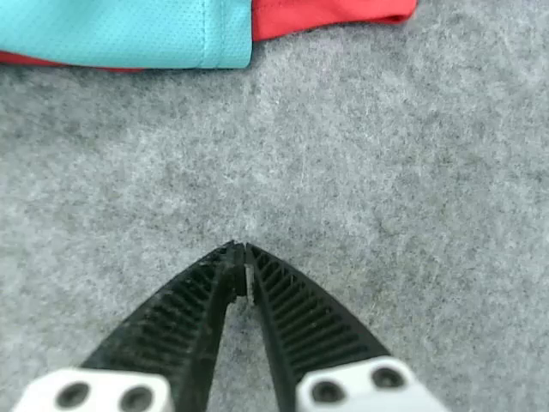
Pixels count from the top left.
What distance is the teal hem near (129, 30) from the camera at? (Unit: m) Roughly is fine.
~0.12 metres
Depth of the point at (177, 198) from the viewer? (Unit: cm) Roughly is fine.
~14 centimetres
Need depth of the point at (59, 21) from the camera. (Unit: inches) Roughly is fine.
~5 inches
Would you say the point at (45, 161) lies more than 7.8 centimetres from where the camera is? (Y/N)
Y
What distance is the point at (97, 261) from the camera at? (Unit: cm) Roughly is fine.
~13 centimetres
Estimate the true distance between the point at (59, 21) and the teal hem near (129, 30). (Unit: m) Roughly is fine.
~0.02 metres
